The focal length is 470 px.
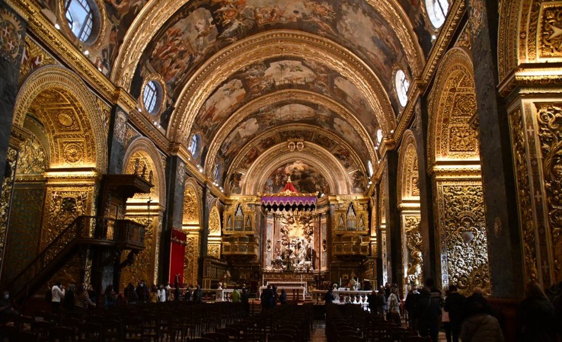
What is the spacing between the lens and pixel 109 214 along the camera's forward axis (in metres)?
15.4

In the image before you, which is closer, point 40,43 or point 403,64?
point 40,43

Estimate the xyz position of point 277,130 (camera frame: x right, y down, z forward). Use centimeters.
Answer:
(-20, -273, 3162)

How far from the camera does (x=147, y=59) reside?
1784cm

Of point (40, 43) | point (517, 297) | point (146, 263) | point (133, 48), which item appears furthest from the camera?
point (146, 263)

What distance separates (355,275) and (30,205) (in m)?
20.4

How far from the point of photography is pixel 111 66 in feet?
52.0

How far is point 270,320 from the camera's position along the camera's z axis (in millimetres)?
8859

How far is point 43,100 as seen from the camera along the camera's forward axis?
13.9 meters

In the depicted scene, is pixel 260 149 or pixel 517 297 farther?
pixel 260 149

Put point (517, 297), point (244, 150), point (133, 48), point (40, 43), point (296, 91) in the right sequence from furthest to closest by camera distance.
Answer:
point (244, 150)
point (296, 91)
point (133, 48)
point (40, 43)
point (517, 297)

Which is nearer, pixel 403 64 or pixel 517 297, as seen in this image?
pixel 517 297

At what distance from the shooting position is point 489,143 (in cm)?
871

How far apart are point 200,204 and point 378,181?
988 centimetres

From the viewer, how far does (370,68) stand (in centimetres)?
2022

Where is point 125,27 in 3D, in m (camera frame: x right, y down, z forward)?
(-5.31, -4.90, 15.96)

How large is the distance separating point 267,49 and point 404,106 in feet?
24.0

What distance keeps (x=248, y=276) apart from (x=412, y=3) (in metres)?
21.8

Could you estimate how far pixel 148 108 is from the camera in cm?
1941

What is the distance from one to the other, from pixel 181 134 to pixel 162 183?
2.57 metres

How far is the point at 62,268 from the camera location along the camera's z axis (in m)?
13.5

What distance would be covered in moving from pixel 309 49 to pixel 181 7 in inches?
258

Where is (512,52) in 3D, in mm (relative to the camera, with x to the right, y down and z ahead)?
(3965, -2023, 8000)
